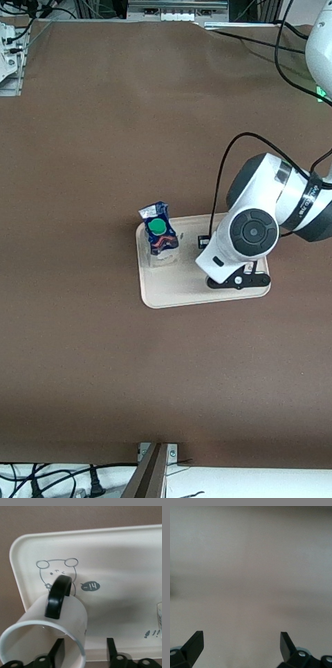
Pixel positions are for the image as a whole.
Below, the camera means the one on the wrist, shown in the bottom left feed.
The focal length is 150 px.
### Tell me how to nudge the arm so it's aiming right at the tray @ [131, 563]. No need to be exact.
You'd go 2 in to the right and 4 in up.

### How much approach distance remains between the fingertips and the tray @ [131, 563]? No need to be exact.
Around 2 in to go.

